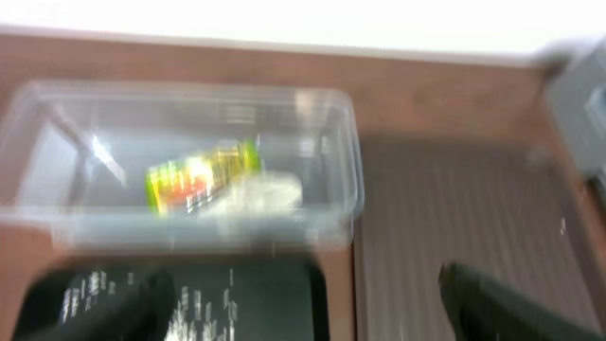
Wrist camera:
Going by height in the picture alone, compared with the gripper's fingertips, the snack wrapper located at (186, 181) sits higher.
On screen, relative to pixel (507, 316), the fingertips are higher.
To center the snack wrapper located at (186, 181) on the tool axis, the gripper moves 14 centimetres left and 9 centimetres down.
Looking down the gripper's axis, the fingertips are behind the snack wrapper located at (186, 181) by 24 centimetres.
